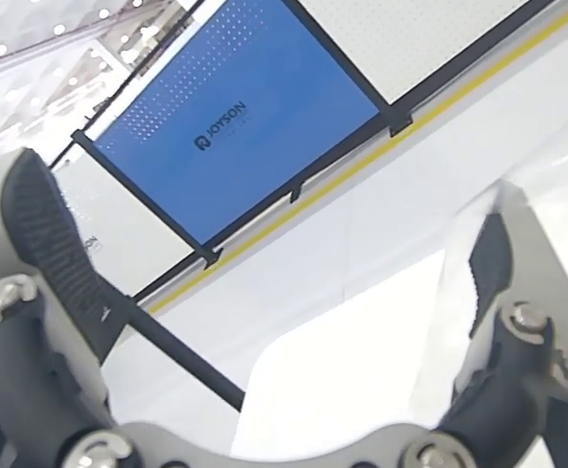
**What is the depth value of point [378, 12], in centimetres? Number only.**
193.5

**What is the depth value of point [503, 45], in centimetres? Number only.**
201.2

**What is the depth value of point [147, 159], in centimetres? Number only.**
256.1

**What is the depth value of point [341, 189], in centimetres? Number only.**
224.4

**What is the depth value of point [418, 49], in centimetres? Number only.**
200.4

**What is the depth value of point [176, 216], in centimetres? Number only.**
275.5

